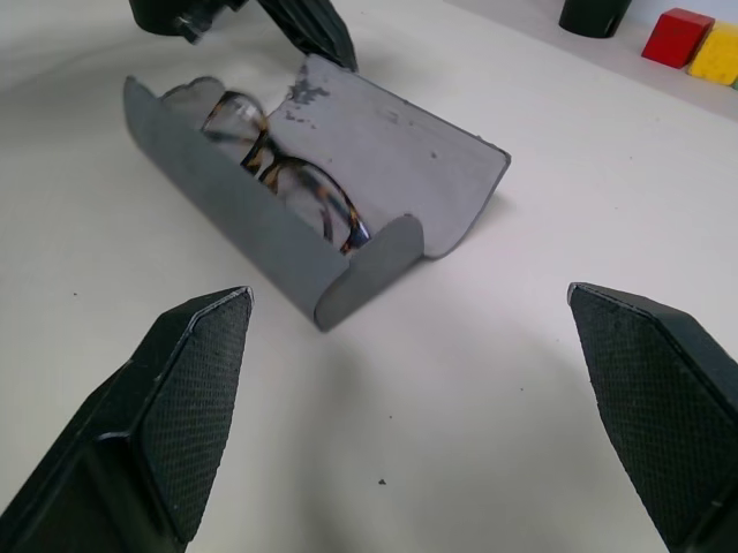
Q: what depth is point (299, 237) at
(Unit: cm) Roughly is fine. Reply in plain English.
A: The estimated depth of point (299, 237) from the camera is 18 centimetres.
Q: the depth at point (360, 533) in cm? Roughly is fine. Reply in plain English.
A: Seen from the camera, point (360, 533) lies at a depth of 13 centimetres.
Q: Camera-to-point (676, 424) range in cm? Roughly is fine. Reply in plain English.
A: As far as I can tell, point (676, 424) is 7 centimetres from the camera.
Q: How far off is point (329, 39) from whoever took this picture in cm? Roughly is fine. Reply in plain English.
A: In camera coordinates, point (329, 39) has a depth of 26 centimetres.
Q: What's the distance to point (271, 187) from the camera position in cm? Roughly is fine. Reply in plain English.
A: Seen from the camera, point (271, 187) lies at a depth of 21 centimetres.
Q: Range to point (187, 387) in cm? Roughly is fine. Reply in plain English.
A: The picture puts point (187, 387) at a depth of 7 centimetres.
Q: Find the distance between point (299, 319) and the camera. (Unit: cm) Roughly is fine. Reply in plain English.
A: As far as I can tell, point (299, 319) is 18 centimetres from the camera.
